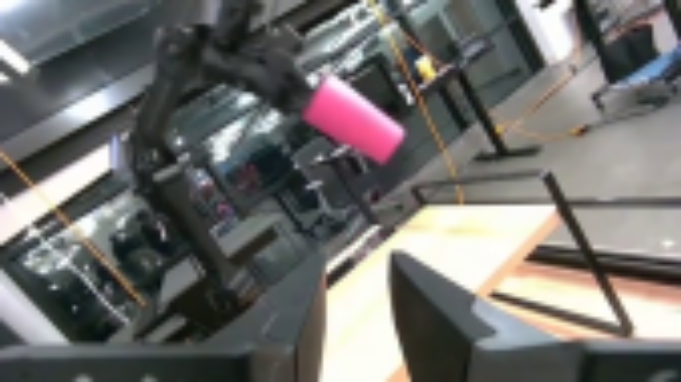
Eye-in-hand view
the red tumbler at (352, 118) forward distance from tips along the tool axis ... 432 mm.
